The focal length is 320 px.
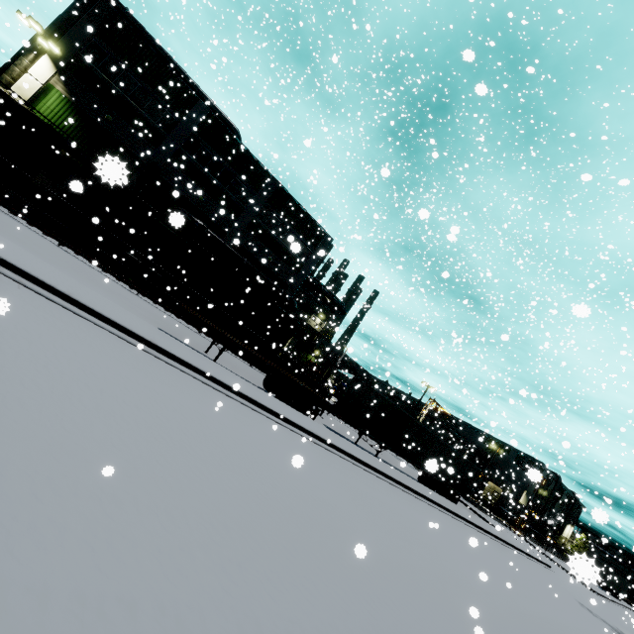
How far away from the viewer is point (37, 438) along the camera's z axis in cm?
350

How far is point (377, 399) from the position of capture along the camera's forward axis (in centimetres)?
2078

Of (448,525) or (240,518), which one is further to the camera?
(448,525)

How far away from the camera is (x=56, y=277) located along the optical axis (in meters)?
9.52

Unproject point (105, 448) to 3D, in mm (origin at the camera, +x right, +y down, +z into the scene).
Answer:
(-2734, 1697, 4098)

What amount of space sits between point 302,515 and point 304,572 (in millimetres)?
1640

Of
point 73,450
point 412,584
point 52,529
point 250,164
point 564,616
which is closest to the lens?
point 52,529

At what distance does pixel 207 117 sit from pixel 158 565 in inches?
1235

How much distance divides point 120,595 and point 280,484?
4467 mm

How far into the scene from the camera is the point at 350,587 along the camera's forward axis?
4.78m

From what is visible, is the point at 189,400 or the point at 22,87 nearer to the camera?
the point at 189,400

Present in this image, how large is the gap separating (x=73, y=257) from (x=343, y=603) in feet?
62.0

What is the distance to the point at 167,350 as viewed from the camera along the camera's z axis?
10.1m

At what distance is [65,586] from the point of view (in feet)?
7.68

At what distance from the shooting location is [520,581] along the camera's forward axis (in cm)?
1417

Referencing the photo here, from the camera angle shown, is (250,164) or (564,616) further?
(250,164)

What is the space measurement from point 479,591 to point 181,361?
1102 centimetres

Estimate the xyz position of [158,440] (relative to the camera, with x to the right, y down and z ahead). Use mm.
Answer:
(-2574, 2009, 5164)

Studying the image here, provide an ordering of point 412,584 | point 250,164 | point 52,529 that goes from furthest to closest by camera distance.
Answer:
point 250,164 → point 412,584 → point 52,529

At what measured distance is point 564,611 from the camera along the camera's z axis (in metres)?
14.3

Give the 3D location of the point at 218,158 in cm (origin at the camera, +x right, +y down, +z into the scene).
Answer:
(-858, -1385, 2761)

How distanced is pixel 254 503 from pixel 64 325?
5.85m

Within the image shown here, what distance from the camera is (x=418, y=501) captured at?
1639cm
